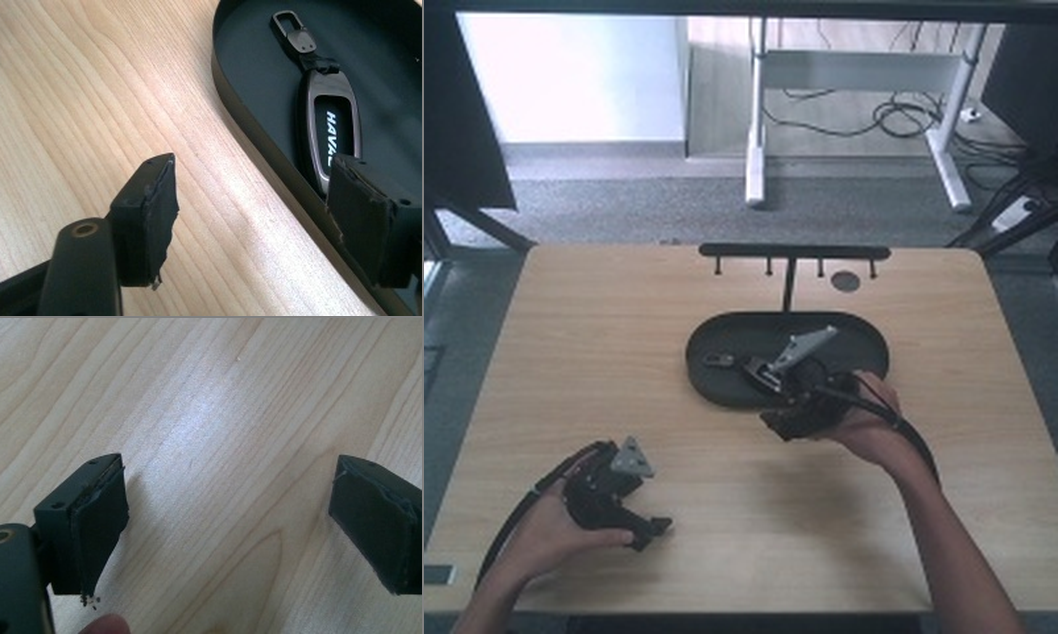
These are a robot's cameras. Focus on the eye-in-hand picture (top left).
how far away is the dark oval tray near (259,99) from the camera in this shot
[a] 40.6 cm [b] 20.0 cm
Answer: b
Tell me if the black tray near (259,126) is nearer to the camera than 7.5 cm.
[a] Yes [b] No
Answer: b
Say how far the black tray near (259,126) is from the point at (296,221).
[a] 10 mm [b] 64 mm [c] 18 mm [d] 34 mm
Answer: b
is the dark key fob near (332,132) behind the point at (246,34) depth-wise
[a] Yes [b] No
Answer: b
